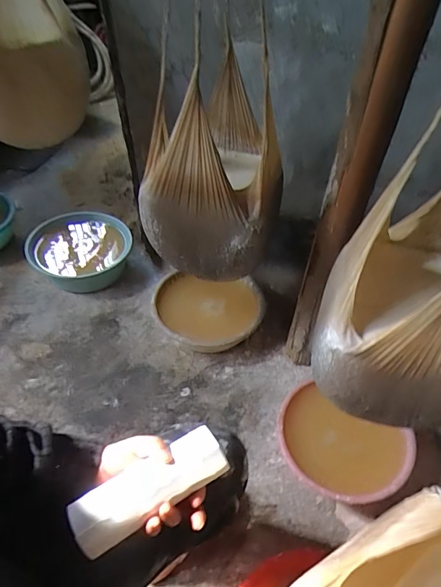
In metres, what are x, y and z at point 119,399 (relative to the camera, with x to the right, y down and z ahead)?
(-0.311, 0.333, 1.258)

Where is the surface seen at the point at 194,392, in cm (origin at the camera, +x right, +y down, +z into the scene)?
(-8.0, 31.5, 126.2)

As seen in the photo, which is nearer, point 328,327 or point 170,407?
point 328,327

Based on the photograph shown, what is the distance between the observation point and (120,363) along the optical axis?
52.48 inches

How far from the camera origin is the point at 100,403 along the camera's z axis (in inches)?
49.14

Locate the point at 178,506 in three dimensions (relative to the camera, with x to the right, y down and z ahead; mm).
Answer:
(-50, 252, 459)

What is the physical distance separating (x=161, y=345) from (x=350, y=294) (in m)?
0.850

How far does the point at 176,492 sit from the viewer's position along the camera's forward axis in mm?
444

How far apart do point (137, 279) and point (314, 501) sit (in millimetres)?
970

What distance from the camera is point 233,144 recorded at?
0.935 metres

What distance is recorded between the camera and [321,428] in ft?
3.522

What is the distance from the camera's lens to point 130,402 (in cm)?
125.6

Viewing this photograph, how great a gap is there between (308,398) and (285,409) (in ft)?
0.250

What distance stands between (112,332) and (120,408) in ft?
0.959

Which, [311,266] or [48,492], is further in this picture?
[311,266]

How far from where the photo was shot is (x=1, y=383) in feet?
4.275

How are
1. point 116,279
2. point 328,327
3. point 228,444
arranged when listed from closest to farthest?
point 228,444 → point 328,327 → point 116,279

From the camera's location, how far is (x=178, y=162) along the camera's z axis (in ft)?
2.956

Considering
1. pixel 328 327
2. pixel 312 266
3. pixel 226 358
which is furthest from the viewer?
pixel 226 358

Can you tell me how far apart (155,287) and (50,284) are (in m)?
0.408

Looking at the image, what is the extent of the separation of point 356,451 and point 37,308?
1197 millimetres

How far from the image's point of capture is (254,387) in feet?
4.217

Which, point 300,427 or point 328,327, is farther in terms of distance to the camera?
point 300,427
